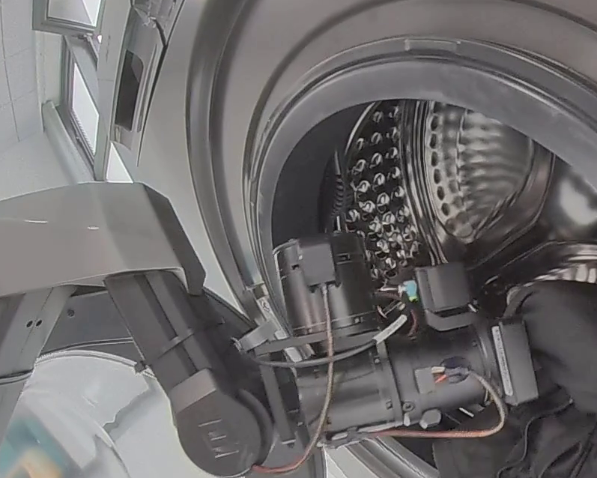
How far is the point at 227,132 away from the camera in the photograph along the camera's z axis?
0.889 feet

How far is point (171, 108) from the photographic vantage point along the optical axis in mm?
305

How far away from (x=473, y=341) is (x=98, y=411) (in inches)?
12.79

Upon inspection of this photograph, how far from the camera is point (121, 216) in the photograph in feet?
0.793

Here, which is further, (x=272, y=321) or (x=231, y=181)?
(x=272, y=321)

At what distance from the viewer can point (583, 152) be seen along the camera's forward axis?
0.323 feet

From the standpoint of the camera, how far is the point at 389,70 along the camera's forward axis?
147mm

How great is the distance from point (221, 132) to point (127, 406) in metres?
0.239

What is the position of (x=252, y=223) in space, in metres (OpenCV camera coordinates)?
(-0.032, -0.011, 0.290)

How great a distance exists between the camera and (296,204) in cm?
28.2

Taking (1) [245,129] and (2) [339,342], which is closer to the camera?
(2) [339,342]

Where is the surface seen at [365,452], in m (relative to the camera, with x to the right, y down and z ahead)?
(0.061, 0.225, 0.372)

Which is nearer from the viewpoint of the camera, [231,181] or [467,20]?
[467,20]

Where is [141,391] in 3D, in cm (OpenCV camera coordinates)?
(-14.9, 12.6, 34.6)

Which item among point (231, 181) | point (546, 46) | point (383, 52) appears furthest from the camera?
point (231, 181)

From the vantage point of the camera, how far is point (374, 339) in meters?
0.204

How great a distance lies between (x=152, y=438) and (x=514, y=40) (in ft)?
1.249

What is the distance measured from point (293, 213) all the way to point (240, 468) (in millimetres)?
170

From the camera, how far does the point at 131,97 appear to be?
357 mm

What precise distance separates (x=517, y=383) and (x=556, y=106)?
0.145 metres

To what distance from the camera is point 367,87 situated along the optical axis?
15.9 centimetres

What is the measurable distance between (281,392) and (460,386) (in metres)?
0.103

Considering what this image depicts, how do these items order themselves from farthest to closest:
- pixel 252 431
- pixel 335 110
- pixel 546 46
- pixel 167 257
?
pixel 167 257
pixel 252 431
pixel 335 110
pixel 546 46
